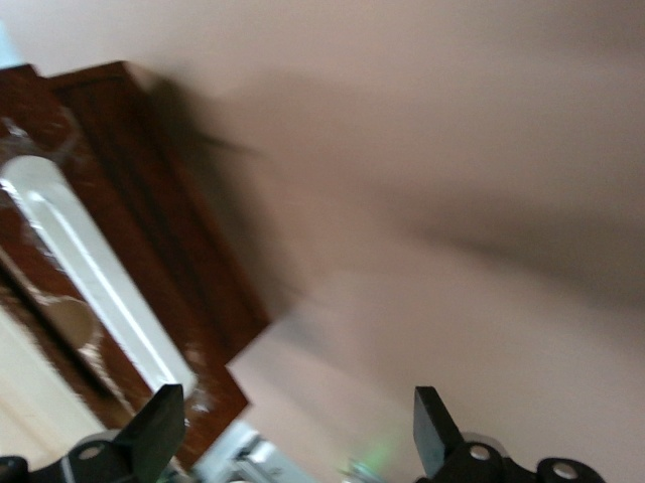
(1) Left or right of the gripper: the pale bar handle near (91, 272)? Reply in plain English.
Solution: Hmm, left.
(2) The pale bar handle near (91, 272): how far in front of the fingers, along the direction the hand points in centimeters? Round it. Reply in plain English.
Solution: Around 16 cm to go.
